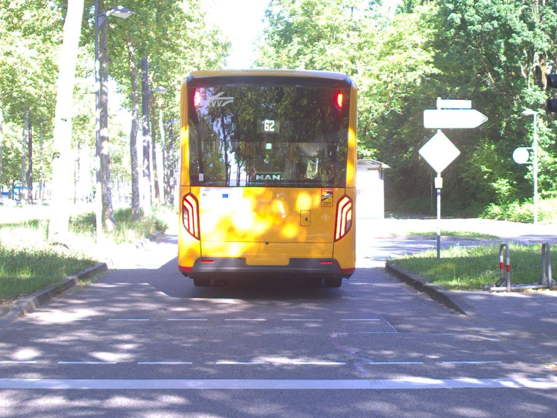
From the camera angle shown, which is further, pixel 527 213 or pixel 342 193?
pixel 527 213

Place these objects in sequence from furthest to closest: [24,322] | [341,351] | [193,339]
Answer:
[24,322] → [193,339] → [341,351]

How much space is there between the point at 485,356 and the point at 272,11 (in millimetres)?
54891

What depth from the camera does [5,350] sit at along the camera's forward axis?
1284 cm

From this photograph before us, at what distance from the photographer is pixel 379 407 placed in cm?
954

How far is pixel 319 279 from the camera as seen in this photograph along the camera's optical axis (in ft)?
60.0

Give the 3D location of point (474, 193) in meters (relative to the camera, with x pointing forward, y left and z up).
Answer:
(70.24, -10.54, 0.81)

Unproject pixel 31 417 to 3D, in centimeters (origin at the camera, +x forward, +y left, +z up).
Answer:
(902, 171, -143)

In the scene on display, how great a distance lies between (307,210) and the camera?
1788 centimetres

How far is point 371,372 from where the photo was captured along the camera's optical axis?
11.3 meters

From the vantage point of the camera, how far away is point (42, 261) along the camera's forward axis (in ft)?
76.9

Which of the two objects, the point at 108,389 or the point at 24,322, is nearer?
the point at 108,389

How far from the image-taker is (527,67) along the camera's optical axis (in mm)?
56587

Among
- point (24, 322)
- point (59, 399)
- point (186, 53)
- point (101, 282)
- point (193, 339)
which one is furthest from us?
point (186, 53)

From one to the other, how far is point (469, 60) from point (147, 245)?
33.0 meters

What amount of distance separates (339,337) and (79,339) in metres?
2.81

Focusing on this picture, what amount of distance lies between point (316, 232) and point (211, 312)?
74.9 inches

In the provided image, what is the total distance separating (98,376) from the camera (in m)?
11.0

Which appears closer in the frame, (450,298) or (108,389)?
(108,389)

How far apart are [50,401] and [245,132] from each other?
8628mm

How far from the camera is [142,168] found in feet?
168

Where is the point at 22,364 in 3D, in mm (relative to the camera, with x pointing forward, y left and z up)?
(11753, 2305, -1386)

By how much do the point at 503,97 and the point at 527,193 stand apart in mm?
6803
